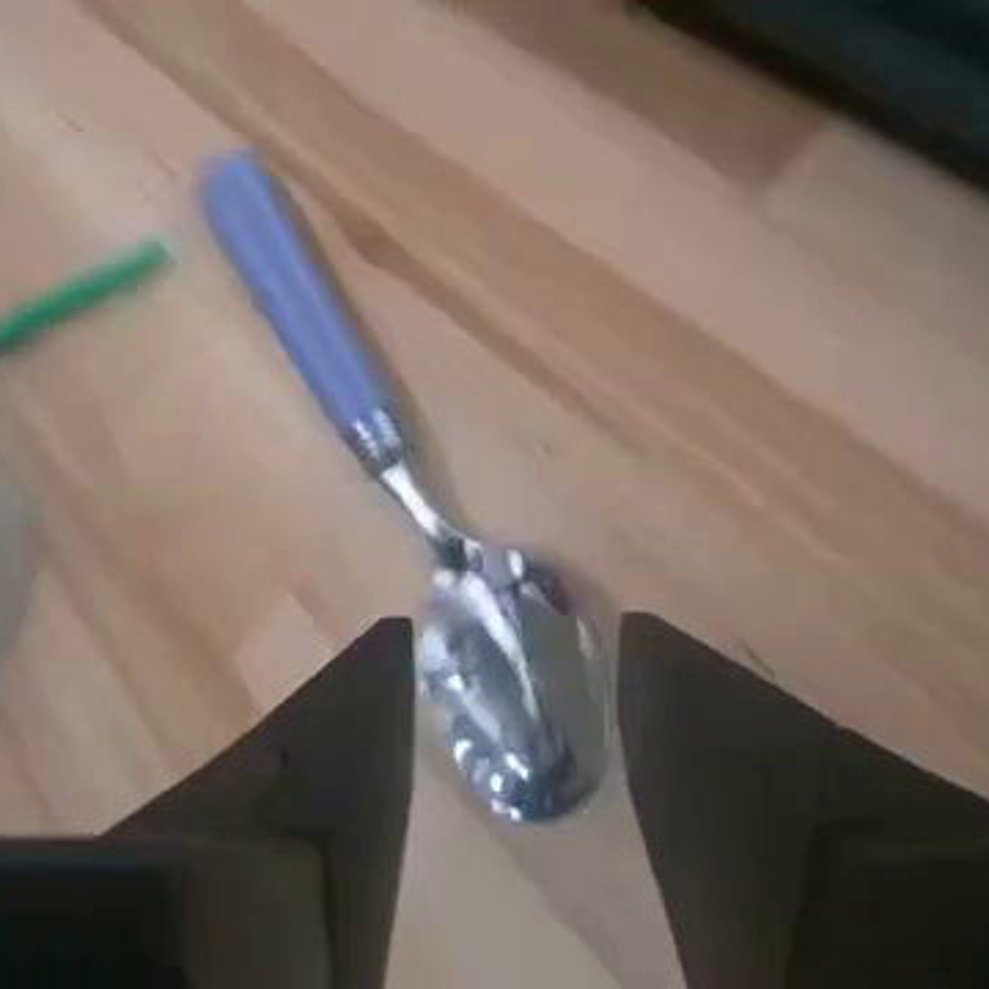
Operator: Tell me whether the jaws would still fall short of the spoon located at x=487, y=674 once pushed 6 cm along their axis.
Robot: No
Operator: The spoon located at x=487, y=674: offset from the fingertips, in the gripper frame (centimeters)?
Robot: 0.2 left, 2.6 down and 3.8 forward
